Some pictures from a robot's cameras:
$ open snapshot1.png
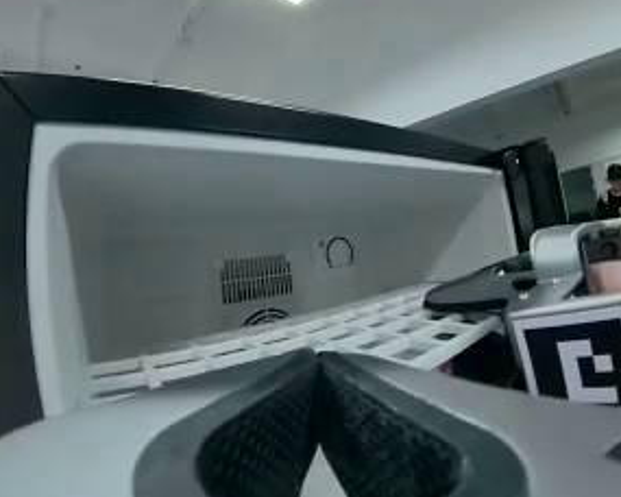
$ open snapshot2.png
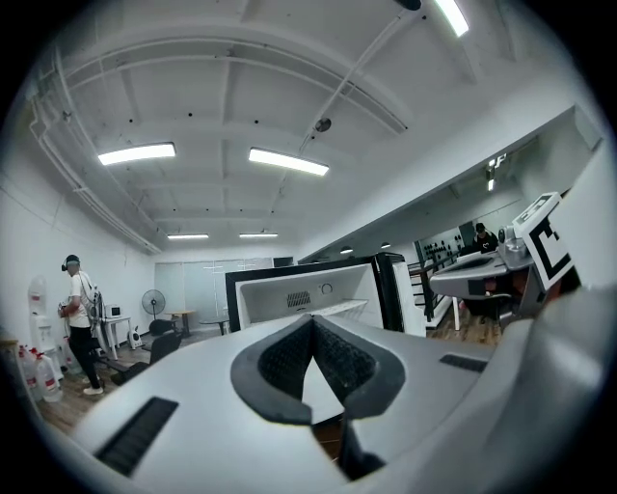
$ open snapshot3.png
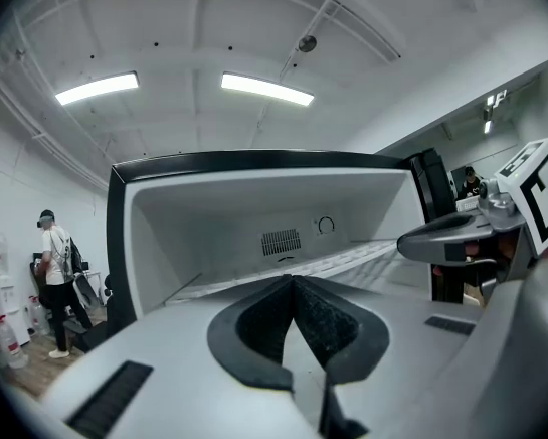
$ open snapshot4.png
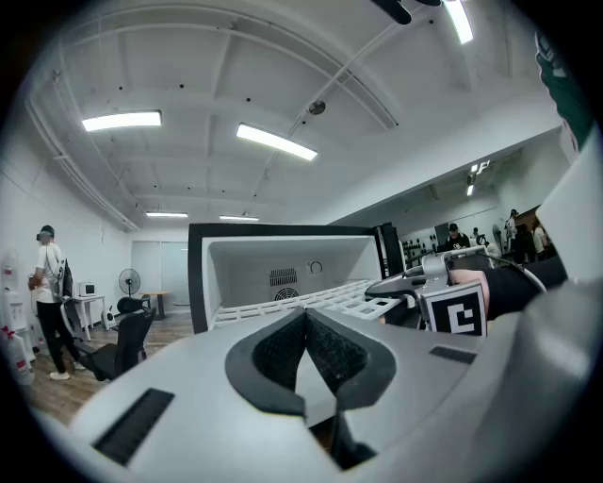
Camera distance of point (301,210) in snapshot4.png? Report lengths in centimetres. About 449.9 centimeters.
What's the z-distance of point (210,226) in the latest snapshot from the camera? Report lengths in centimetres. Roughly 18.9 centimeters from the viewpoint.
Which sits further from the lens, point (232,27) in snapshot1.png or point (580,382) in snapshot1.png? Point (232,27) in snapshot1.png sits farther back.
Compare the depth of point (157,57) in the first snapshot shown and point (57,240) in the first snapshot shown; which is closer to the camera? Point (57,240) in the first snapshot shown, it seems.
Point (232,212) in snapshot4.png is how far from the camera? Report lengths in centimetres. That's 515.1 centimeters.
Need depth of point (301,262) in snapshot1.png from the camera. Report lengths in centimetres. 40.4 centimeters or so.
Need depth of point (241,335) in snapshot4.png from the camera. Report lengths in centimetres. I'd say 6.3 centimeters.
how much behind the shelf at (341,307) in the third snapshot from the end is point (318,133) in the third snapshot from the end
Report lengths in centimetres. It's 188.5 centimeters farther away.
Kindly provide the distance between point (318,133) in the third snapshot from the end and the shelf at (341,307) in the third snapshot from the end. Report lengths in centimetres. approx 291.2 centimeters
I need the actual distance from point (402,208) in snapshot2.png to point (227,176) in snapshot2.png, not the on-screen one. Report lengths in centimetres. About 374.0 centimeters apart.
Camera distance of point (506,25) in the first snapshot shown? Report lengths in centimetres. It's roughly 191.8 centimeters from the lens.
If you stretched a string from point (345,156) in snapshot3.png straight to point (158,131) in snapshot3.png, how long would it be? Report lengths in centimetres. Straight line: 423.5 centimeters.
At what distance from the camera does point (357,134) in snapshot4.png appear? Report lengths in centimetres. Point (357,134) in snapshot4.png sits about 248.3 centimeters away.
